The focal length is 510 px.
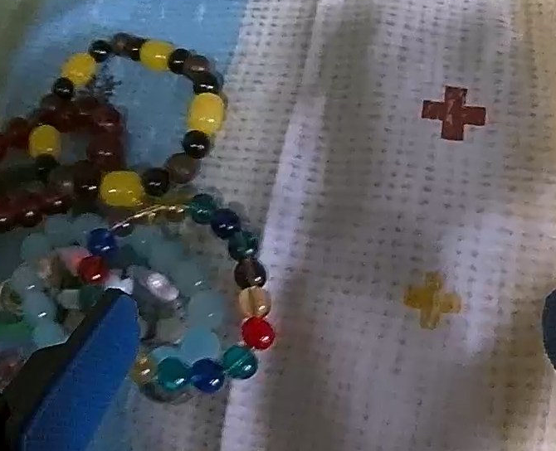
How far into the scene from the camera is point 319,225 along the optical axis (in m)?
0.155

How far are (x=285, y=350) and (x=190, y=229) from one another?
0.165 ft

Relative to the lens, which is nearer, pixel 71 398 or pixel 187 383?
pixel 71 398

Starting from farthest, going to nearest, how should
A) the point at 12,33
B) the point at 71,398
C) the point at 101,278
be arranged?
1. the point at 12,33
2. the point at 101,278
3. the point at 71,398

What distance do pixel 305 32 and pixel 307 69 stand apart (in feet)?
0.054

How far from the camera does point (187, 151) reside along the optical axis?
0.557ft

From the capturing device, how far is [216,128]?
6.79 inches

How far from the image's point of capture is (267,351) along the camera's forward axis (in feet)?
0.487

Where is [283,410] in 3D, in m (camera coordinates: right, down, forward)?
(0.000, 0.054, 0.142)

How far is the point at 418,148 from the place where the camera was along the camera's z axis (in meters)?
0.153

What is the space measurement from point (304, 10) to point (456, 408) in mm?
147

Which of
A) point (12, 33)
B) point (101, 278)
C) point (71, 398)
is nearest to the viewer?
point (71, 398)

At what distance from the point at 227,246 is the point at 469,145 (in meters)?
0.081

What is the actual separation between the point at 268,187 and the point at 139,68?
0.079m

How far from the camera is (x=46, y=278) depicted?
0.514 ft

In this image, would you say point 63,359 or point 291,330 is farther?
point 291,330

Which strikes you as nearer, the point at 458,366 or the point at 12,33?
the point at 458,366

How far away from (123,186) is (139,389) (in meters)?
0.065

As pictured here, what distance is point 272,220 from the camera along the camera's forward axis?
16.0 centimetres

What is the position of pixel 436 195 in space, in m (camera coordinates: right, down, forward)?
(0.047, -0.009, 0.148)

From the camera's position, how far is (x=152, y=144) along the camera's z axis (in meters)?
0.181

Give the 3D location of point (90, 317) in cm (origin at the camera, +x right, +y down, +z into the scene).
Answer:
(-4.0, 2.0, 10.3)

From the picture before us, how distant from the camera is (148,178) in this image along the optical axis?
16.5 cm
